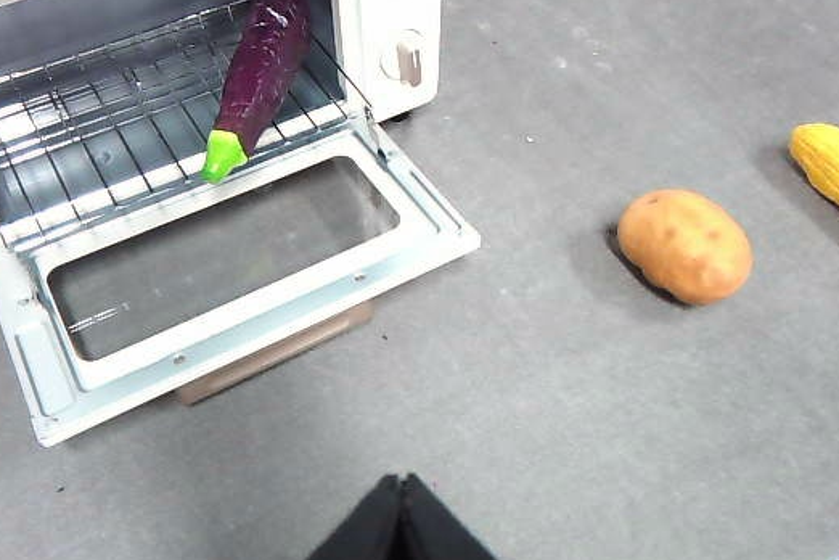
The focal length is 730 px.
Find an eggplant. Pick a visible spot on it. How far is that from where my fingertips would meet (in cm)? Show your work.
Where the fingertips would meet: at (405, 526), depth ≈ 12.3 cm
Eggplant: at (261, 74), depth ≈ 47.0 cm
Forward = object depth - fingertip depth = 47.0 - 12.3 = 34.7 cm
Right of the fingertips ≈ -9.0 cm
Down from the fingertips ≈ -20.7 cm
Straight-line distance = √(forward² + right² + down²) = √(34.7² + (-9.0)² + (-20.7)²) = 41.4 cm
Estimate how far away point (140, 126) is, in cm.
56.5
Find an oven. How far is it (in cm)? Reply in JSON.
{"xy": [405, 29], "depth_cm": 51.6}
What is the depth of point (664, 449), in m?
0.444
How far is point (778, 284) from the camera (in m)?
0.511
